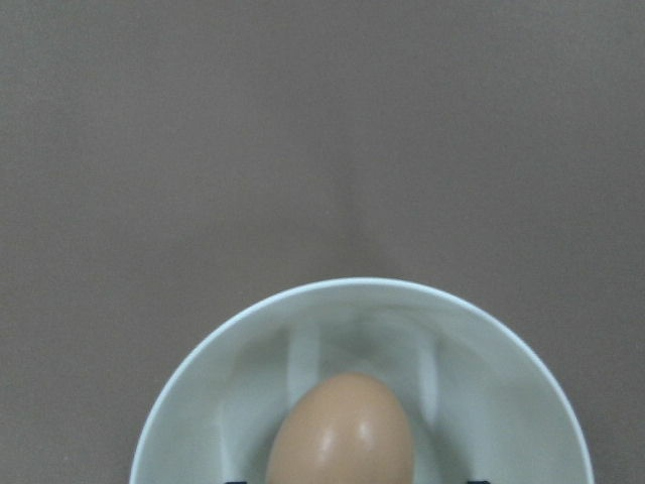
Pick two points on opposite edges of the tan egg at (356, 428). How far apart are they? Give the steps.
Real span ≈ 3.9 cm
Opposite edges: (280, 428), (409, 428)
Apparent span = 409 − 280 = 129 px
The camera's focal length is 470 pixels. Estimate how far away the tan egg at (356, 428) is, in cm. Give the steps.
Depth = focal length × real span / apparent span = 470 × 3.9 / 129 = 14.2 cm
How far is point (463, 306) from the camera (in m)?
0.122
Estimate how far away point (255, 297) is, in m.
0.169
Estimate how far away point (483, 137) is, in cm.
17.1
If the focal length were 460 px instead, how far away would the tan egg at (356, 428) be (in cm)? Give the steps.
Depth = focal length × real span / apparent span = 460 × 3.9 / 129 = 13.9 cm
